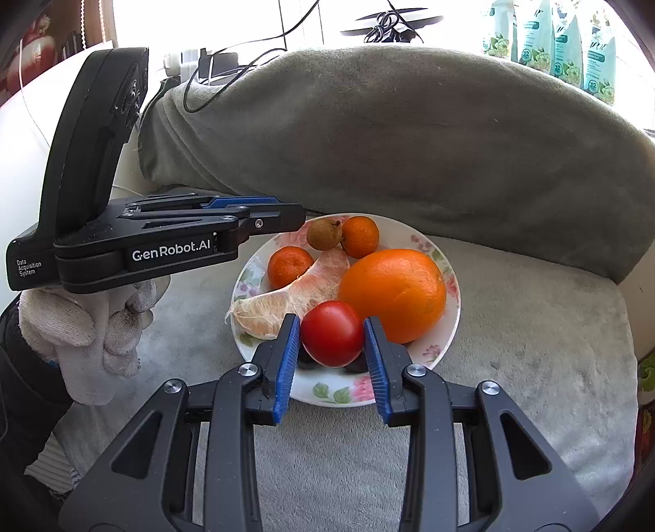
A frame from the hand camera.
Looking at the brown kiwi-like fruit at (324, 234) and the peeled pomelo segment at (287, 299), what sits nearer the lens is the peeled pomelo segment.
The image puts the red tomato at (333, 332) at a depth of 11 centimetres.
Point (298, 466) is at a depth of 12 centimetres.
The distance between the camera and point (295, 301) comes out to 18 centimetres.
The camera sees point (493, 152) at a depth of 17 centimetres.
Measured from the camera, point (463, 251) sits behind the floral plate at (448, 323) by 8 centimetres.
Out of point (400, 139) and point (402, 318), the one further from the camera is point (400, 139).
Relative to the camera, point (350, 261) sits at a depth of 22 centimetres.
